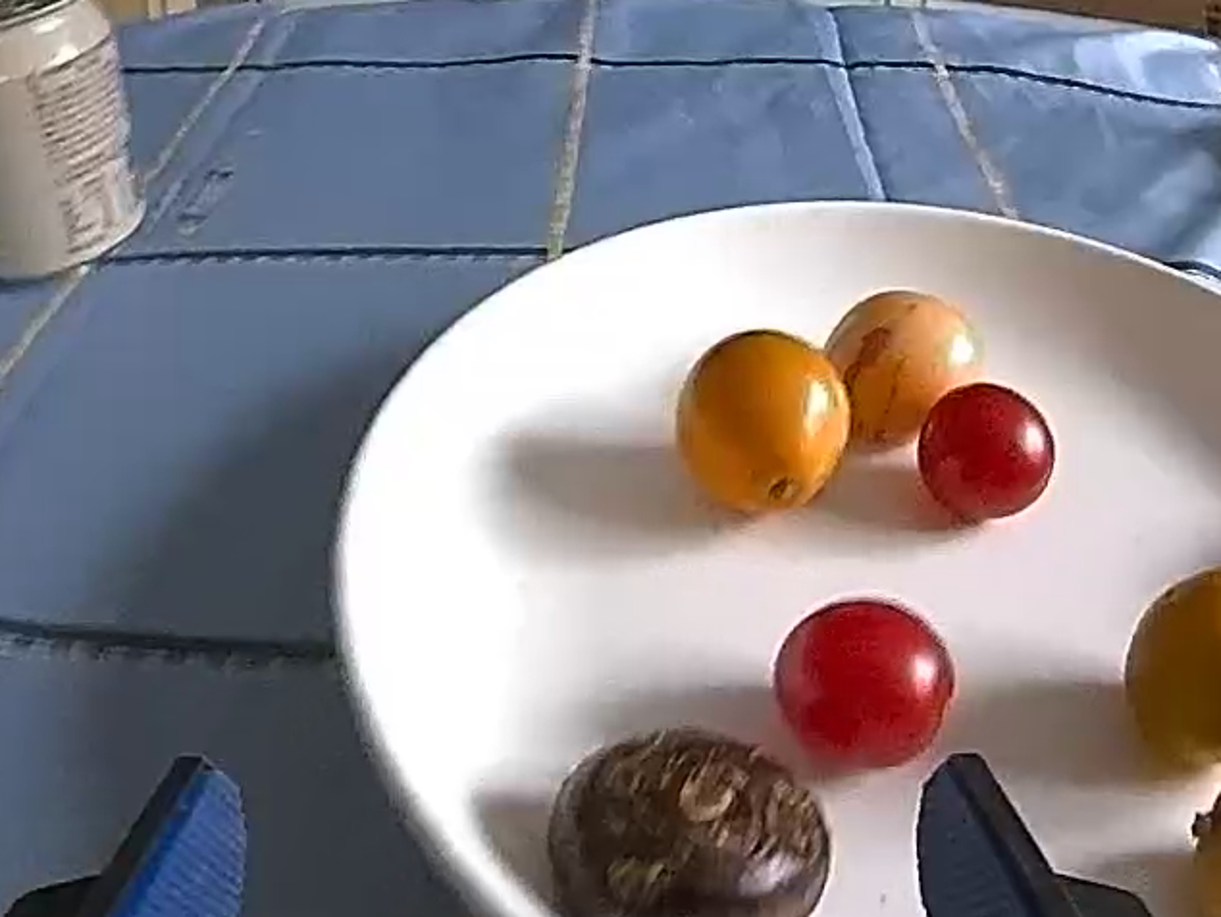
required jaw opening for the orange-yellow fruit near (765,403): 36 millimeters
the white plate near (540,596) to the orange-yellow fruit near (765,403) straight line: 60 millimeters
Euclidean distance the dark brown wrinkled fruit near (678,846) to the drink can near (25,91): 286 millimeters
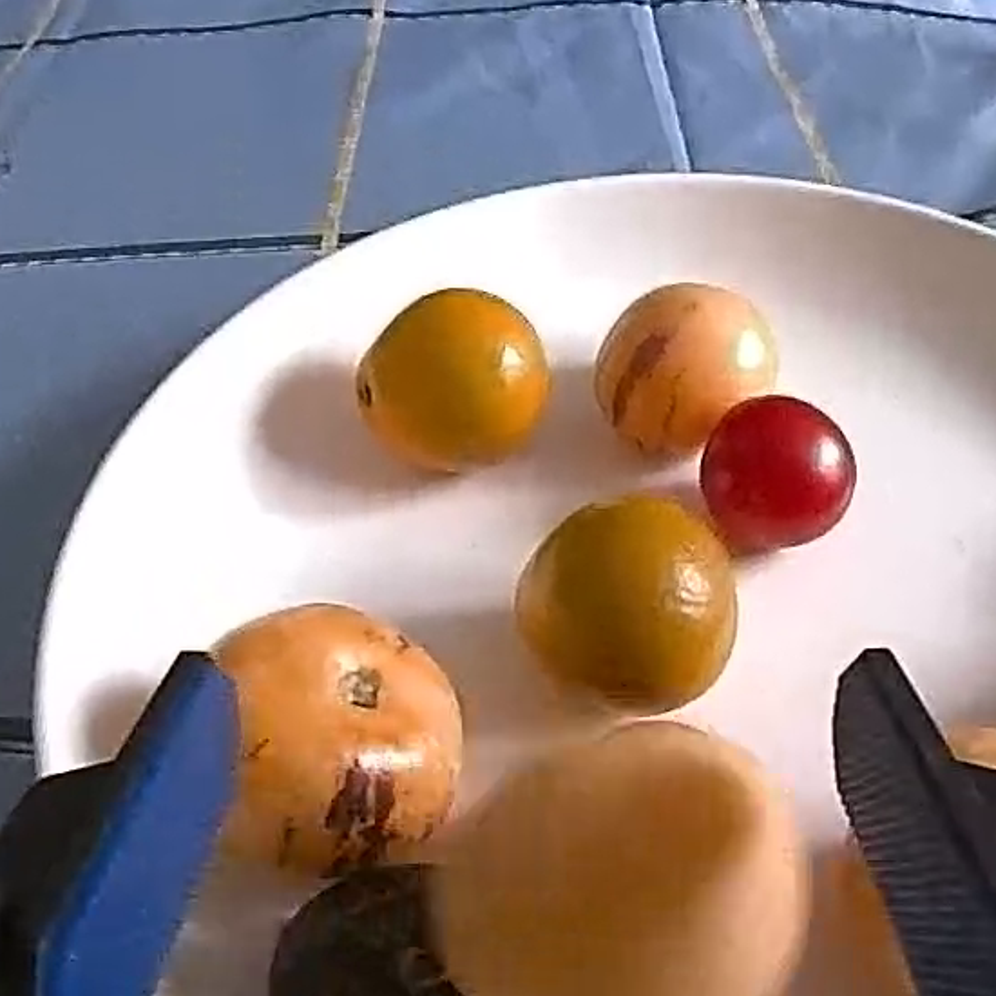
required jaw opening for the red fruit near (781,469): 30 millimeters
